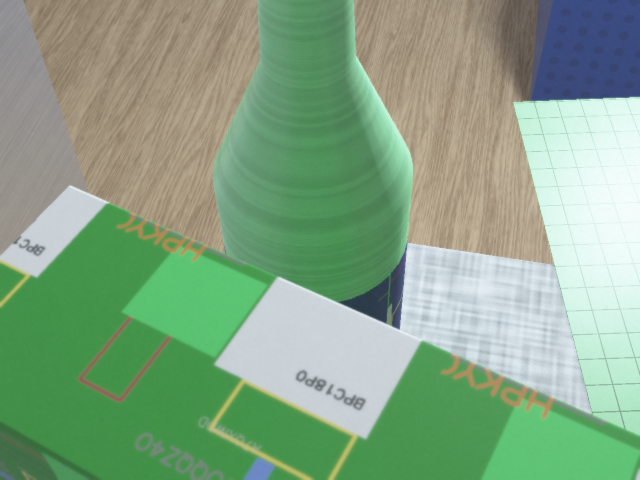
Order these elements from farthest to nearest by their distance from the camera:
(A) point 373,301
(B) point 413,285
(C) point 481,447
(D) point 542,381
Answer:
(B) point 413,285, (D) point 542,381, (A) point 373,301, (C) point 481,447

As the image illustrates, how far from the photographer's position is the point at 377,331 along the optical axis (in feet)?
0.525

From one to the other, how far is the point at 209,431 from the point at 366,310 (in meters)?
0.199

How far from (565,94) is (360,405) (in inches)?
69.13

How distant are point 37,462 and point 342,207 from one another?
163 millimetres

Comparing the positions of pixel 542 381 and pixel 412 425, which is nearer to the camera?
pixel 412 425

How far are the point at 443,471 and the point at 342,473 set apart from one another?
17 millimetres

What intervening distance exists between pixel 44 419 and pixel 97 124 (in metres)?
1.802

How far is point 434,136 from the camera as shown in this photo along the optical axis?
1827mm

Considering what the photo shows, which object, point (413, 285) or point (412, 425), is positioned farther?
point (413, 285)

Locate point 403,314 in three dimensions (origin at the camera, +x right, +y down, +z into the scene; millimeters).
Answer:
(49, 44, 507)

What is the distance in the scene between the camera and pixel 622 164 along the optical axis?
57.9cm

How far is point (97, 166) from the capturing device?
179.4 centimetres

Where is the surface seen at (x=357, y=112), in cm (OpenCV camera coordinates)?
(1.3, -4.3, 28.7)

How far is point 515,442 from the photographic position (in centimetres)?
14.5

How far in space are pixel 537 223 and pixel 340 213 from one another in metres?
1.431

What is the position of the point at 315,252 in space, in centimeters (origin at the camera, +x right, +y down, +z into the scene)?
(-0.2, 0.4, 30.6)

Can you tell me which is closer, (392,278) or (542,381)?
(392,278)

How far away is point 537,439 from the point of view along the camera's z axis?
0.146m

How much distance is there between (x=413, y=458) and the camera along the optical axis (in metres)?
0.144

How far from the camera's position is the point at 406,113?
1.874m

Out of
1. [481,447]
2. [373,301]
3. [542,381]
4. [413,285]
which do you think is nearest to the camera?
[481,447]

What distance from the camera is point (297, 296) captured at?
0.166 meters
